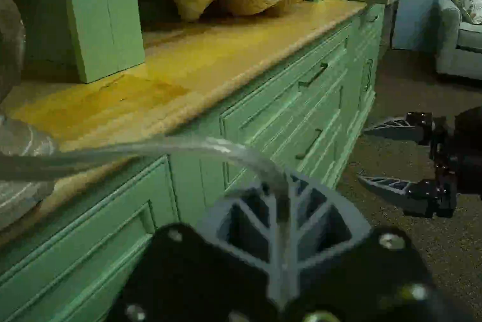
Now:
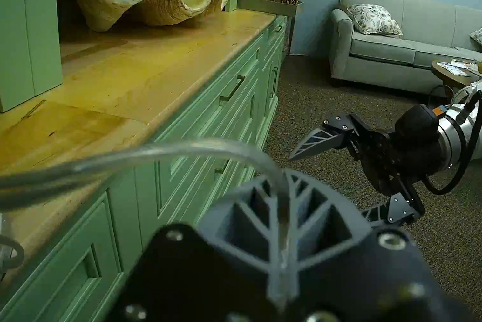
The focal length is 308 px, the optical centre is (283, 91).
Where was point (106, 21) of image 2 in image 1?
[193, 10]
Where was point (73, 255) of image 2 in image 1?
[128, 208]
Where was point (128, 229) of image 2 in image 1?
[190, 194]
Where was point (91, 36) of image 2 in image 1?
[183, 25]
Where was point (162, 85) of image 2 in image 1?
[231, 64]
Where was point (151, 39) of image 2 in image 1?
[234, 27]
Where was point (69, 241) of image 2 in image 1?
[125, 192]
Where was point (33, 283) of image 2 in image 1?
[82, 224]
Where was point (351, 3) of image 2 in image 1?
out of view
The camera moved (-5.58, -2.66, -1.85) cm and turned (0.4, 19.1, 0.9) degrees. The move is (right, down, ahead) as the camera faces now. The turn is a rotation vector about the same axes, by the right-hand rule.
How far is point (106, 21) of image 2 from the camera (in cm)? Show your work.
Match in image 1: (193, 10)
Lens distortion: too large to triangulate
Estimated depth ≈ 59.9 cm
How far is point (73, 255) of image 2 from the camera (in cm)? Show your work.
Match in image 1: (128, 208)
Lens distortion: too large to triangulate
Estimated depth ≈ 25.6 cm
